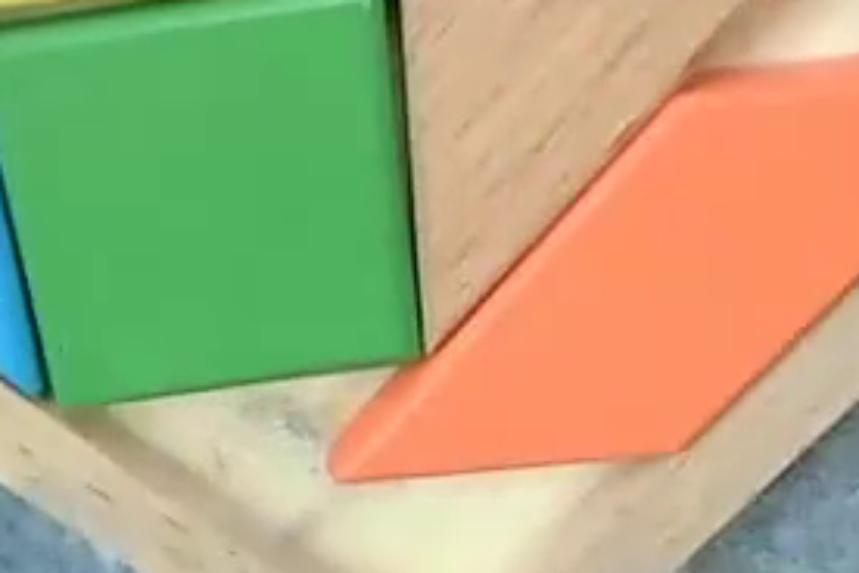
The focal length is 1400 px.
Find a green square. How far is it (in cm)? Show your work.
Position in the image: (200, 154)
Endpoints: (13, 218), (401, 164)
Size in the image = √((401 − 13)² + (218 − 164)²) = 392 px
Actual size ≈ 3.5 cm
Distance from the camera = focal length × actual size ÷ size in the image = 1400 × 3.5 ÷ 392 = 12.5 cm
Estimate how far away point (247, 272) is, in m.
0.13
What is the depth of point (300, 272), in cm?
12.9
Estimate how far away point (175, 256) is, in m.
0.13
